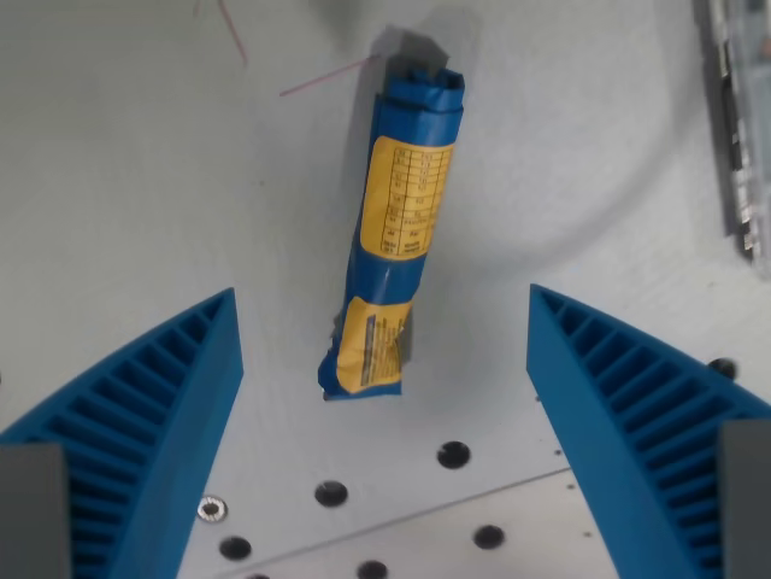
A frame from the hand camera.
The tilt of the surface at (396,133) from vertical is 54 degrees.
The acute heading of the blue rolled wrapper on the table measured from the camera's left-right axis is 81 degrees.
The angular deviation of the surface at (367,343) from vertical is 81 degrees.
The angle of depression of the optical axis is 65 degrees.
